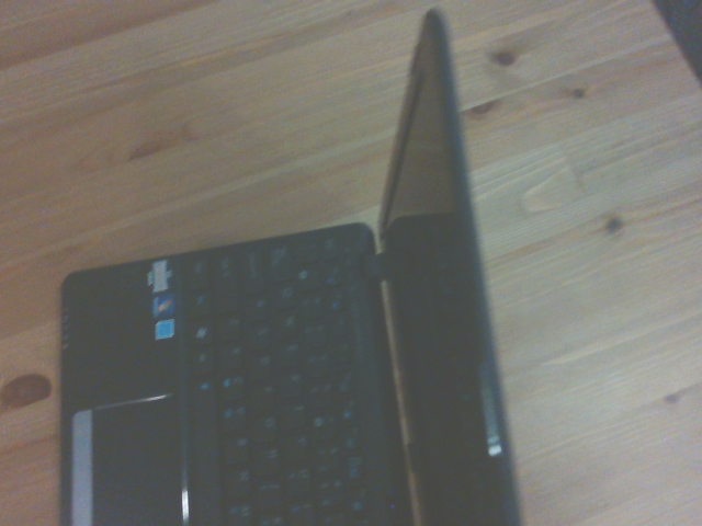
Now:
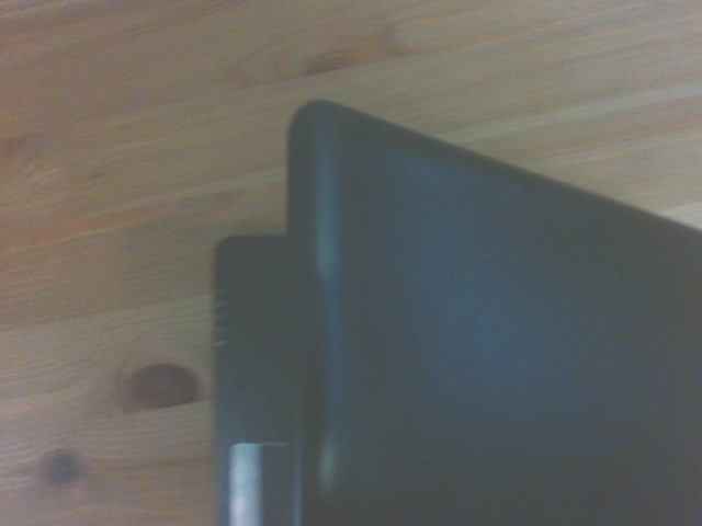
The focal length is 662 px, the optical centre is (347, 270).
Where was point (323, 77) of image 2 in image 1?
[142, 159]
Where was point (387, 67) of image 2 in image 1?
[186, 148]
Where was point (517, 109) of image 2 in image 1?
[273, 163]
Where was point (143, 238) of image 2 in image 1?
[23, 280]
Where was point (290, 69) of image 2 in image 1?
[119, 157]
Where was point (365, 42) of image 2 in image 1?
[169, 134]
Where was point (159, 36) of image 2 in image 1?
[24, 147]
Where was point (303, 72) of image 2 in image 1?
[128, 158]
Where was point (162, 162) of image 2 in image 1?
[33, 228]
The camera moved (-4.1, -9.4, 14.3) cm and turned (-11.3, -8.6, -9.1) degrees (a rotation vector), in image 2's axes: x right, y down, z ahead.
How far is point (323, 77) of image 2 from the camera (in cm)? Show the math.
Match in image 1: (142, 159)
Lens distortion: small
With the camera's turn undone = (142, 159) rotated by (11.3, 8.6, 9.1) degrees = (269, 0)
Disparity in y = 0 - 77 = -77 px
Pixels from centre = 0 - 270 = -270 px
Depth = (focal length · move down - pixels from centre · move ahead) / disparity = (662 · (-9.4) - (-270) · 14.3) / (-77) = (-6222.8 - (-3861)) / (-77) = -2361.8 / (-77) = 30.7 cm
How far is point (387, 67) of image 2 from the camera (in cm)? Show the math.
Match in image 1: (186, 148)
Lens distortion: small
With the camera's turn undone = (186, 148) rotated by (11.3, 8.6, 9.1) degrees = (314, -7)
Disparity in y = -7 - 67 = -74 px
Pixels from centre = -7 - 270 = -277 px
Depth = (focal length · move down - pixels from centre · move ahead) / disparity = (662 · (-9.4) - (-277) · 14.3) / (-74) = (-6222.8 - (-3961.1)) / (-74) = -2261.7 / (-74) = 30.6 cm
